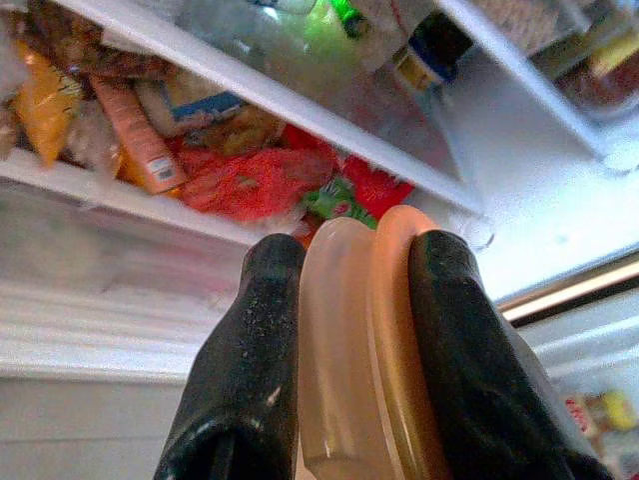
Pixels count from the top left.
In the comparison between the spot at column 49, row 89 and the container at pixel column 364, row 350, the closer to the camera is the container at pixel column 364, row 350.
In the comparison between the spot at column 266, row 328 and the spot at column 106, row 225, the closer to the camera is the spot at column 266, row 328.
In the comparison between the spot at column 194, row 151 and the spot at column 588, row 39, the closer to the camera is the spot at column 588, row 39.
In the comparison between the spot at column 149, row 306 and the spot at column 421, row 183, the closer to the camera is the spot at column 421, row 183.
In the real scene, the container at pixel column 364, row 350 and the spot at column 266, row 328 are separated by 2 cm, point to point.
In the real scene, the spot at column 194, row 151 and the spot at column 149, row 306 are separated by 32 cm, point to point.
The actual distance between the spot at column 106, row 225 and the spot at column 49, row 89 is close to 16 cm.
